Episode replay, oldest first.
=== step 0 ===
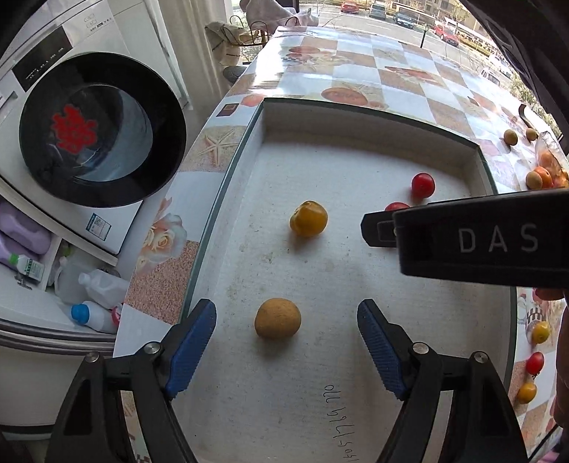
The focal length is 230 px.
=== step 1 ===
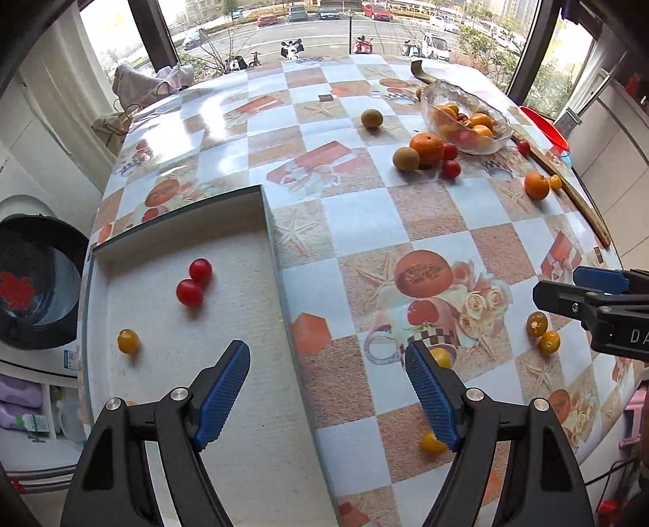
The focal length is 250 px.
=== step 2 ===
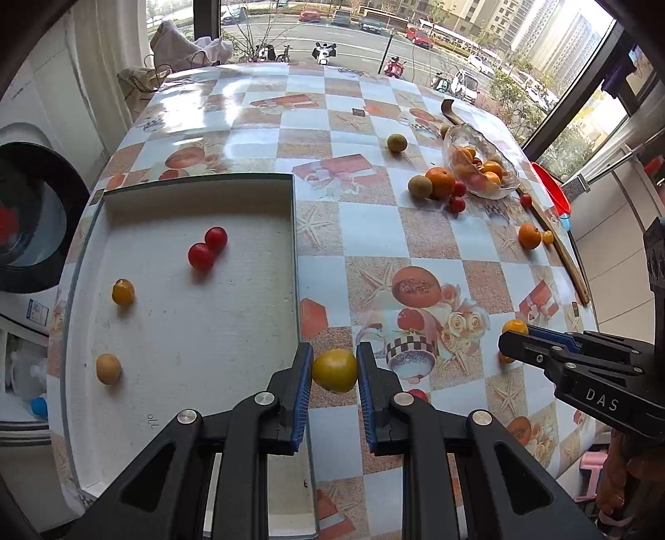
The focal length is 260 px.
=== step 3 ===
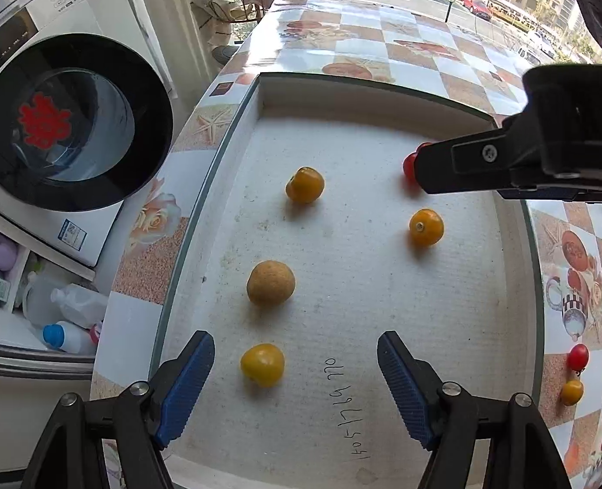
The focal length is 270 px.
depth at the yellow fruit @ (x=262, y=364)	11.7 centimetres
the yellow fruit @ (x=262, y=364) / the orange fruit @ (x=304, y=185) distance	10.2 centimetres
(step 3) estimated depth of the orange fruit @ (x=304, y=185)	15.7 centimetres
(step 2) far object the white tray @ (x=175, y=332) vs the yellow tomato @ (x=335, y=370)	The white tray
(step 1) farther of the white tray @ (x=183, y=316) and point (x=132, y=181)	Point (x=132, y=181)
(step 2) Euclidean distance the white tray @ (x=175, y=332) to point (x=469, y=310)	27.0 centimetres
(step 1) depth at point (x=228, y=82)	33.1 centimetres
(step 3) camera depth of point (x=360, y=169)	18.4 centimetres
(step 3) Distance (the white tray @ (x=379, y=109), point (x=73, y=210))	77.2 centimetres
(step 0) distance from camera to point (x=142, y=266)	15.6 centimetres
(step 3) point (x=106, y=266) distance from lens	75.4 centimetres
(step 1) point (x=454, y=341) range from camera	17.6 centimetres
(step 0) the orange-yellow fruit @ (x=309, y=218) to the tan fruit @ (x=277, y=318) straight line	6.1 centimetres
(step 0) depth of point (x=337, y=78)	24.6 centimetres
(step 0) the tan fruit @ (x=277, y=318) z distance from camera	10.9 centimetres
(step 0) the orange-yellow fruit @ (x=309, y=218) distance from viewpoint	13.6 centimetres
